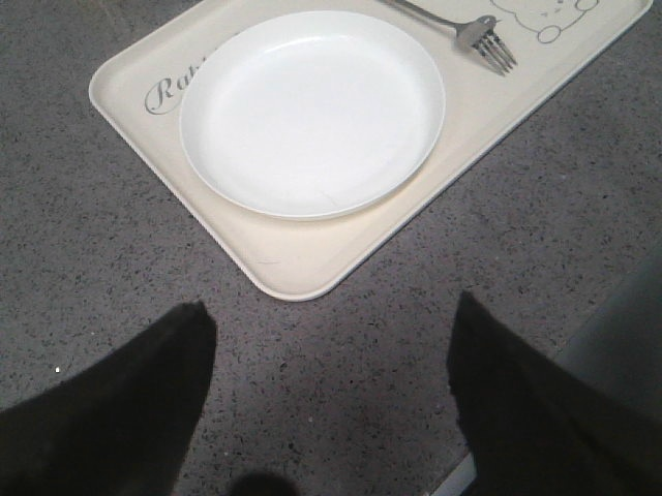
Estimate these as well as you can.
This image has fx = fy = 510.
[INFO] sensor-to-pixel (124, 264) distance (mm): 328
[INFO] larger camera distance pixel (625, 47) or pixel (379, 340): pixel (625, 47)
[INFO] which nearer pixel (642, 91) or pixel (272, 351): pixel (272, 351)
